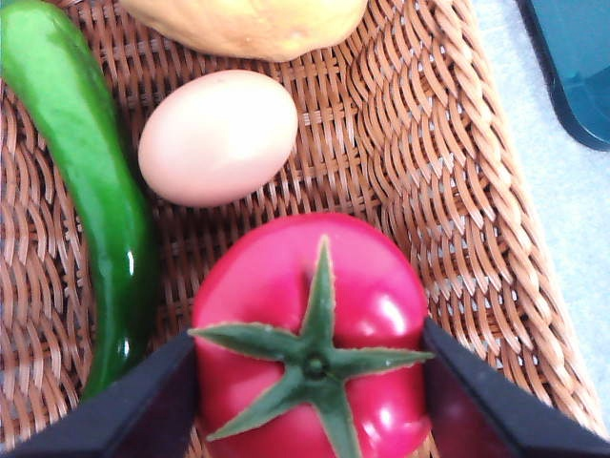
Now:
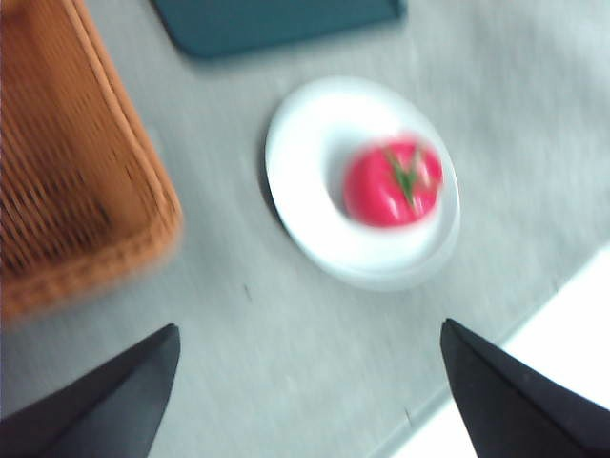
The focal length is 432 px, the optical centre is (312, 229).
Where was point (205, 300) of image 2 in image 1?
out of view
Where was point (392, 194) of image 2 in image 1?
out of view
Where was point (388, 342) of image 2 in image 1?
out of view
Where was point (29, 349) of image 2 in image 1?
out of view
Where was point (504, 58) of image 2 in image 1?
out of view
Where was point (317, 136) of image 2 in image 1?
out of view
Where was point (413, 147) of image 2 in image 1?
out of view
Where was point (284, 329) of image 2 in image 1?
out of view
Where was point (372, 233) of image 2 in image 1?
out of view
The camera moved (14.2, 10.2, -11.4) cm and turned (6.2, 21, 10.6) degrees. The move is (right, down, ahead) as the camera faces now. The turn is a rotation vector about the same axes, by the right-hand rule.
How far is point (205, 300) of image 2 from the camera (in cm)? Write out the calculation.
In image 1: out of view, so can't triangulate
Depth by eye ≈ 30.7 cm
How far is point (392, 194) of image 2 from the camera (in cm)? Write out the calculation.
In image 1: out of view, so can't triangulate
Depth by eye ≈ 33.5 cm
